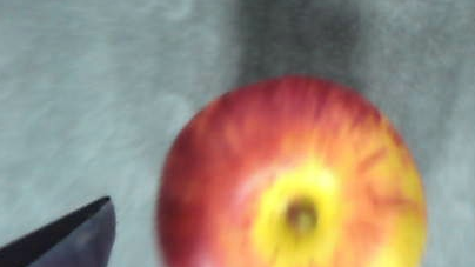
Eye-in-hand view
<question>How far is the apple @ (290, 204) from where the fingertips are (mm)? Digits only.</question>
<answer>5</answer>
